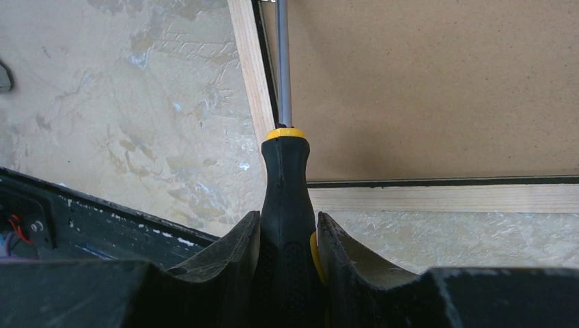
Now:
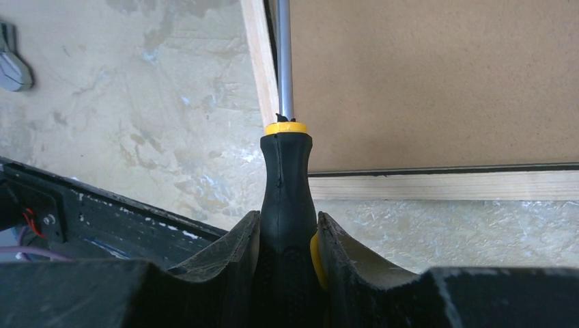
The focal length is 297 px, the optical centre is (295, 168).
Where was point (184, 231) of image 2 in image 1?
[179, 238]
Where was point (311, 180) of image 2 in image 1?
[308, 188]
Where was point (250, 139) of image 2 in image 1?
[246, 147]
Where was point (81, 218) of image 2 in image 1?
[71, 224]
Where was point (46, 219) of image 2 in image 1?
[34, 226]
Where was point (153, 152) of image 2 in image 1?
[144, 159]
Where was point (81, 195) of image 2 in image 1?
[70, 201]
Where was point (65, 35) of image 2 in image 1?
[44, 35]
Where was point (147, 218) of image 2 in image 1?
[140, 225]
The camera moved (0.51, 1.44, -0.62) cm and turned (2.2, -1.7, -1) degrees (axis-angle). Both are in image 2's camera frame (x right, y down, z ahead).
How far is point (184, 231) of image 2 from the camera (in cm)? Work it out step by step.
Match in image 1: (179, 238)
Lens distortion: small
Without the rotation = (179, 238) rotated by (-2.2, 1.7, 1) degrees = (187, 247)
Shift in y = 247 - 231 = 16 px
Pixels from centre = 247 - 168 = 79 px
Depth = (focal length * move down - pixels from centre * move ahead) / shift = (297 * 1.44 - 79 * (-0.62)) / 16 = (427.68 - (-48.98)) / 16 = 476.66 / 16 = 29.8 cm
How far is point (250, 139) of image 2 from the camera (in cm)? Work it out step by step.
Match in image 1: (246, 147)
Lens distortion: small
Without the rotation = (246, 147) rotated by (-2.2, 1.7, 1) degrees = (255, 158)
Shift in y = 158 - 139 = 19 px
Pixels from centre = 158 - 168 = -10 px
Depth = (focal length * move down - pixels from centre * move ahead) / shift = (297 * 1.44 - (-10) * (-0.62)) / 19 = (427.68 - 6.2) / 19 = 421.48 / 19 = 22.2 cm
